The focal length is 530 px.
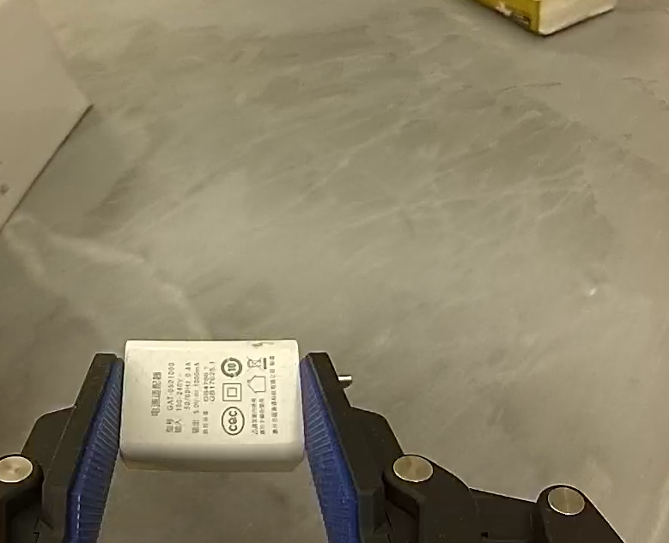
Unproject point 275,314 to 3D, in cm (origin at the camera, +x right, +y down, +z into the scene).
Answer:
(-2.6, 1.9, 23.3)

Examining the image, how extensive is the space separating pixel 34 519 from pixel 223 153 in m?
0.261

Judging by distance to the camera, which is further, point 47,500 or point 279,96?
point 279,96

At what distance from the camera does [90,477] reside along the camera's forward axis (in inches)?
3.08

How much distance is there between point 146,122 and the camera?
1.102 feet

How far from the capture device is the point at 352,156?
0.282 meters

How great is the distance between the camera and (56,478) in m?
0.071

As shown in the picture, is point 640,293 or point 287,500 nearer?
point 287,500

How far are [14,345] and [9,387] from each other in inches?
1.04

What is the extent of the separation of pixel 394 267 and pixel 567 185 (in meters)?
0.100

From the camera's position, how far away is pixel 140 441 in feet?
0.358

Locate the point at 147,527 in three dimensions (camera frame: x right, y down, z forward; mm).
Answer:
(-68, 103, 182)

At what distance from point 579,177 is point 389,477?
217 millimetres

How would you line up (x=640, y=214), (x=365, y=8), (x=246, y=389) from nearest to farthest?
(x=246, y=389)
(x=640, y=214)
(x=365, y=8)

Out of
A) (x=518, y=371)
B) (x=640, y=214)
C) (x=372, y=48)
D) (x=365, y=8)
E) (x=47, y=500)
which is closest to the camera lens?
(x=47, y=500)

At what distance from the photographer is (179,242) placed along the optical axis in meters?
0.265

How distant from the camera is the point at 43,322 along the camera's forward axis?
0.814ft

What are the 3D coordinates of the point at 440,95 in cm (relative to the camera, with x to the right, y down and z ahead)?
(6.6, -10.2, 30.0)

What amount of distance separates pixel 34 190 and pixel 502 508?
1.124 feet

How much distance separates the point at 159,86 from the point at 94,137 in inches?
2.49

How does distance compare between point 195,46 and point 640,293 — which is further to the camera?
point 195,46

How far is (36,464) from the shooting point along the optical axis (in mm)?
72

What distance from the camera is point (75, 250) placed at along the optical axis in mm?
274
